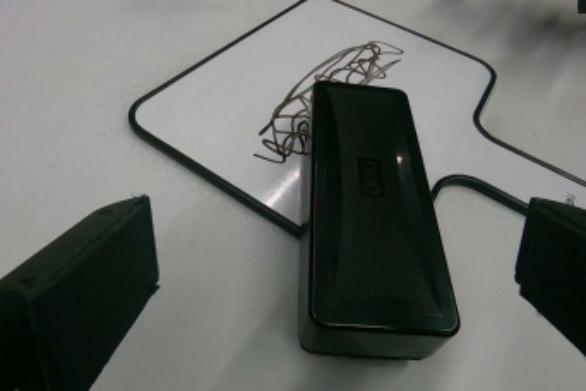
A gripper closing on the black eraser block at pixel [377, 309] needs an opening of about 0.05 m.
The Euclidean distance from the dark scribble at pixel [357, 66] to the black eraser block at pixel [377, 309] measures 0.18 m.
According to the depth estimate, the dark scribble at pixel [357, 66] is 0.25 m from the camera.
